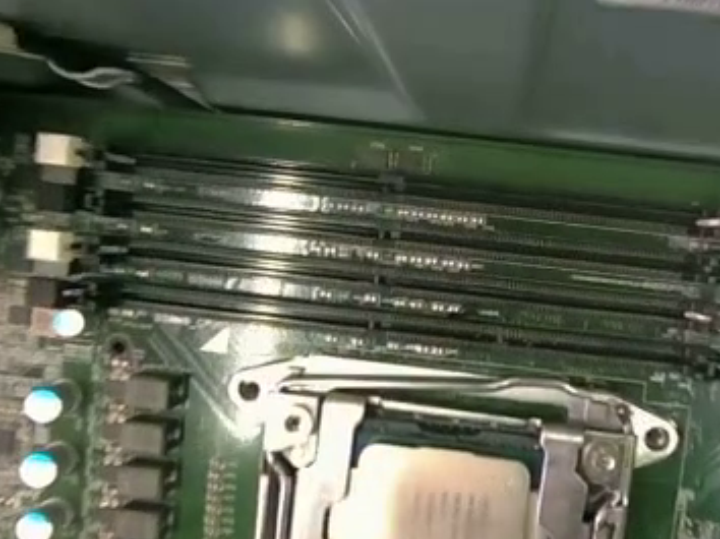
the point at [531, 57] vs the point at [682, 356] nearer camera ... The point at [531, 57]
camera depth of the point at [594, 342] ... 18cm
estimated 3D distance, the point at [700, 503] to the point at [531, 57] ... 12cm
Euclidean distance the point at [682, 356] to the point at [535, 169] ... 5cm
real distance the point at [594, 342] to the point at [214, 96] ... 10cm
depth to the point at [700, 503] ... 18cm
